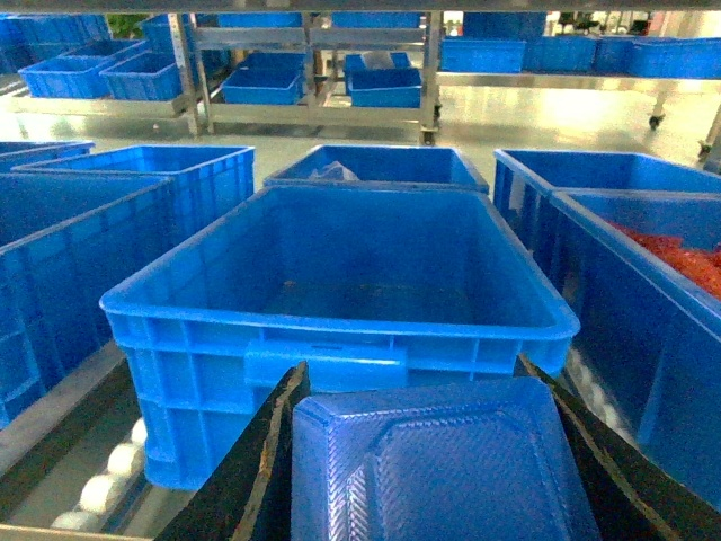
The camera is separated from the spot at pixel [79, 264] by forty-nine centimetres.
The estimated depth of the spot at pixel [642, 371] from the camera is forty centimetres.
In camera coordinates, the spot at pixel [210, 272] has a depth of forty-five centimetres.
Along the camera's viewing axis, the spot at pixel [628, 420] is forty-three centimetres out.
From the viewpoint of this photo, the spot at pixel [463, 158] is ninety-four centimetres away.
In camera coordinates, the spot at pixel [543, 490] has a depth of seven centimetres.
